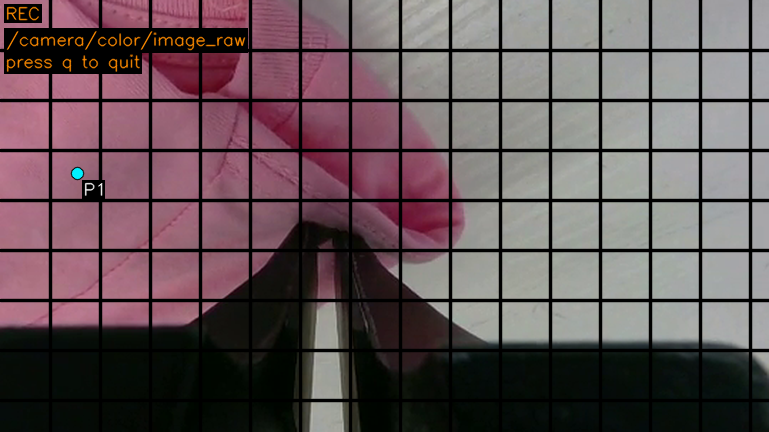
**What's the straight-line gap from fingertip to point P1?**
6.3 centimetres

